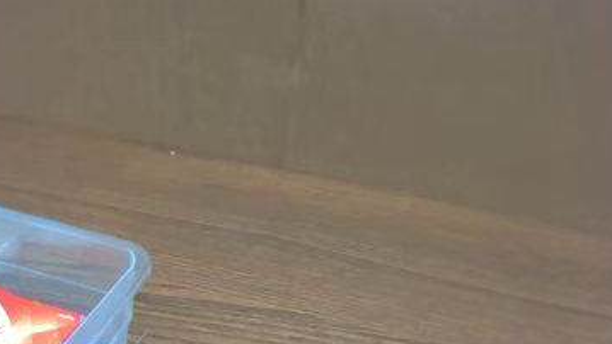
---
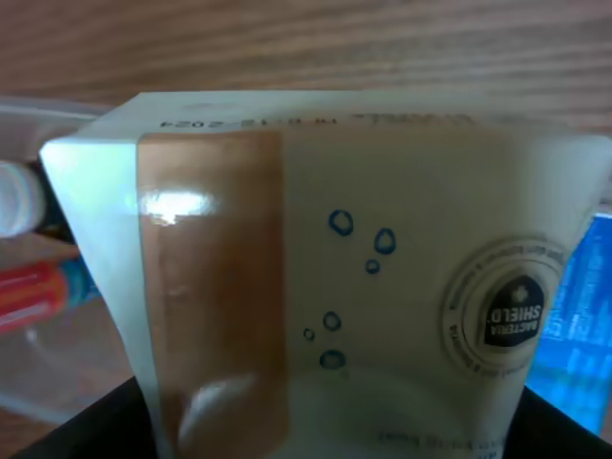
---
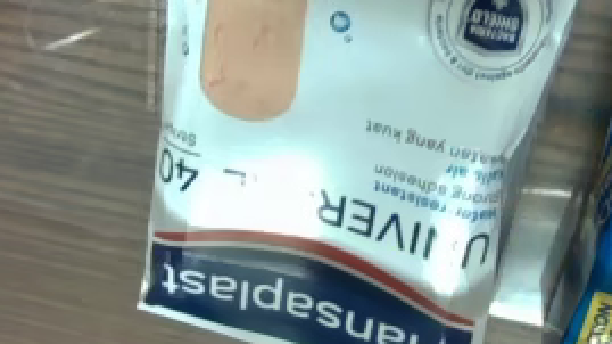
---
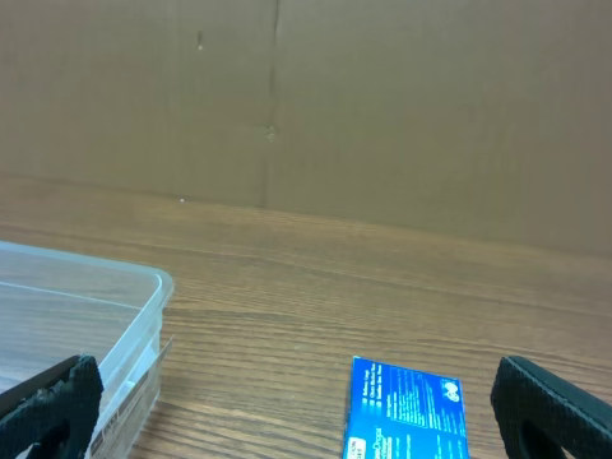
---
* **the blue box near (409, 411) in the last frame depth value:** 28.4 cm.
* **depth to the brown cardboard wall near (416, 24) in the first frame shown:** 55.8 cm.
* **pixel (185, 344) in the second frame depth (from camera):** 7.0 cm.
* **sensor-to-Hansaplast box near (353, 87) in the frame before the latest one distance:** 13.7 cm.
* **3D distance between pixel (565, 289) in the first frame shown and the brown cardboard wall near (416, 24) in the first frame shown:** 28.2 cm.
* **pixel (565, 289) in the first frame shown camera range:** 49.5 cm.
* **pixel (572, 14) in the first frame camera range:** 53.4 cm.
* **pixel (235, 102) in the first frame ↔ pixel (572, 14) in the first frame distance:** 34.4 cm.
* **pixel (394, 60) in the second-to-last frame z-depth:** 13.3 cm.
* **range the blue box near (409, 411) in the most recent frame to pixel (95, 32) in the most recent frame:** 59.1 cm.
